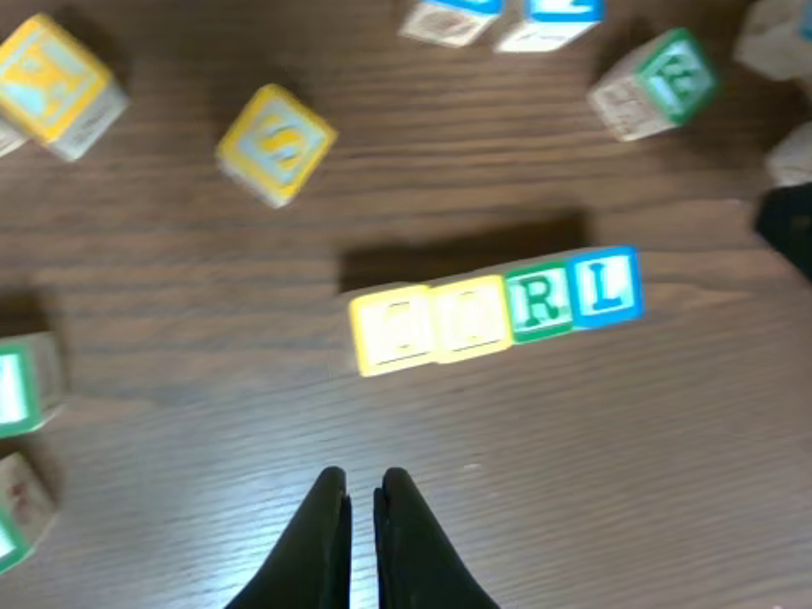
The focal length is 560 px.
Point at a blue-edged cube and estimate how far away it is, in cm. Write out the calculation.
Position in the image: (534, 26)
Edge pixels: (510, 23), (597, 23)
Size in the image = 597 − 510 = 87 px
Physical size ≈ 3.4 cm
Depth = focal length × physical size / size in the image = 560 × 3.4 / 87 = 21.9 cm
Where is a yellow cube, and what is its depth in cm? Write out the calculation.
Position in the image: (277, 142)
Edge pixels: (246, 185), (303, 106)
Size in the image = √((303 − 246)² + (185 − 106)²) = 97 px
Physical size ≈ 3.4 cm
Depth = focal length × physical size / size in the image = 560 × 3.4 / 97 = 19.6 cm
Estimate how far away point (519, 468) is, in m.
0.257
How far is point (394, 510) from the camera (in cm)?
7.4
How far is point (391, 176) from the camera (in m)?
0.235
